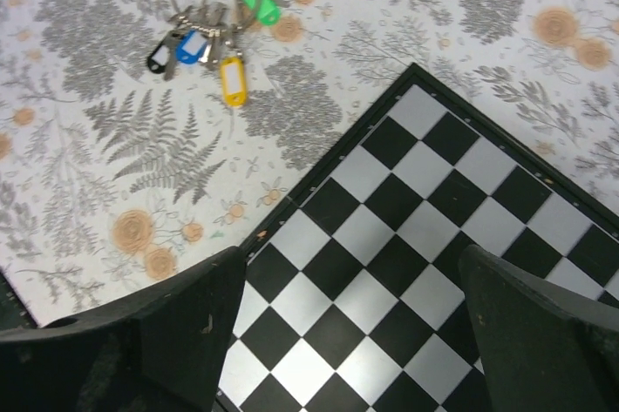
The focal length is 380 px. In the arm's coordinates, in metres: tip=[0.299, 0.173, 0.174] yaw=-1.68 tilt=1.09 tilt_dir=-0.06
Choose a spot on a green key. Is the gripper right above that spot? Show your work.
Green key: pixel (269, 13)
Where the gripper would land: (372, 271)
Gap right in the picture ~ -0.099 m
Gap up in the picture ~ 0.251 m
Picture right, in the arm's axes = (cos(yaw), sin(yaw)) = (cos(-1.68), sin(-1.68)) = (-0.109, -0.994)
Picture up, in the arm's axes = (-sin(yaw), cos(yaw)) = (0.994, -0.109)
Move = gap right * picture right + gap up * picture up = -0.099 * (-0.109, -0.994) + 0.251 * (0.994, -0.109) = (0.260, 0.071) m
Target = tip + move = (0.299, 0.173) + (0.260, 0.071) = (0.559, 0.244) m
Length of the move = sqrt(0.260**2 + 0.071**2) = 0.270 m
Lined up (within 0.02 m)? 0.270 >= 0.02, so no
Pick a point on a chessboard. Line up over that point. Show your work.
Chessboard: pixel (354, 341)
Where the gripper would land: (372, 271)
Gap right in the picture ~ -0.014 m
Gap up in the picture ~ -0.052 m
Picture right, in the arm's axes = (cos(yaw), sin(yaw)) = (cos(-1.68), sin(-1.68)) = (-0.109, -0.994)
Picture up, in the arm's axes = (-sin(yaw), cos(yaw)) = (0.994, -0.109)
Move = gap right * picture right + gap up * picture up = -0.014 * (-0.109, -0.994) + (-0.052) * (0.994, -0.109) = (-0.050, 0.020) m
Target = tip + move = (0.299, 0.173) + (-0.050, 0.020) = (0.249, 0.193) m
Length of the move = sqrt((-0.050)**2 + 0.020**2) = 0.054 m
Lined up already (within 0.02 m)? 0.054 >= 0.02, so no
